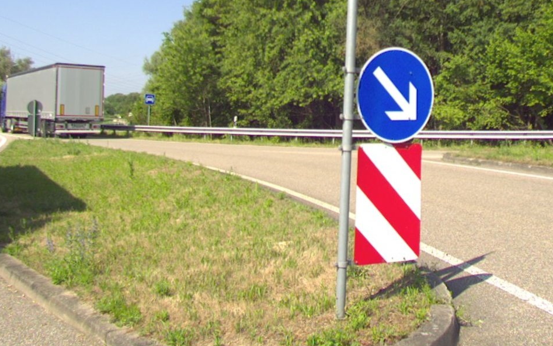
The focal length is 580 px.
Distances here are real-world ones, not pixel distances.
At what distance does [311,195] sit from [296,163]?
6550 millimetres

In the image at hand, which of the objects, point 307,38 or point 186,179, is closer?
point 186,179

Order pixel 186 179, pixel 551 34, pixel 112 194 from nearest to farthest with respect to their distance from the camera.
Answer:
pixel 112 194 → pixel 186 179 → pixel 551 34

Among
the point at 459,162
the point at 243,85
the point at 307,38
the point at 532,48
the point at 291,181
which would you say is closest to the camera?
the point at 291,181

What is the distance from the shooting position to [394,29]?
115ft

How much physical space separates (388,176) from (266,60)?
21784mm

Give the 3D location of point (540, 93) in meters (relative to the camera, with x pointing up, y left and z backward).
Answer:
(3.84, -13.38, -28.26)

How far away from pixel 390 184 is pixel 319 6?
25102mm

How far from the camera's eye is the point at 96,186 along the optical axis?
10.7 metres

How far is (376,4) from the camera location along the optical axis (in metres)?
33.9

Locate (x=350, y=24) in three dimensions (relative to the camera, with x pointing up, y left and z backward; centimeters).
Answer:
(796, -410, -3135)

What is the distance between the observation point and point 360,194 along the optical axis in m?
9.71

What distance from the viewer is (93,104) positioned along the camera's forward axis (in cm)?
3229

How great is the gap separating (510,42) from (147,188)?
27.7 m

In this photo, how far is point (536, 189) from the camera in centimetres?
1014

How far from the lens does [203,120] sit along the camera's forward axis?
41944 mm

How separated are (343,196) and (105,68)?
25.8m

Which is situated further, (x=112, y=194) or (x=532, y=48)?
(x=532, y=48)

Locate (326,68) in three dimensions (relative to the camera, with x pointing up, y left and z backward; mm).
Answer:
(5606, -2742, -31584)

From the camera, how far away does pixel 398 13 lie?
118 ft

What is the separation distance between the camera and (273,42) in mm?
34955

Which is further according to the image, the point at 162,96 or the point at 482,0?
the point at 162,96

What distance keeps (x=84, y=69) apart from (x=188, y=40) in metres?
8.97
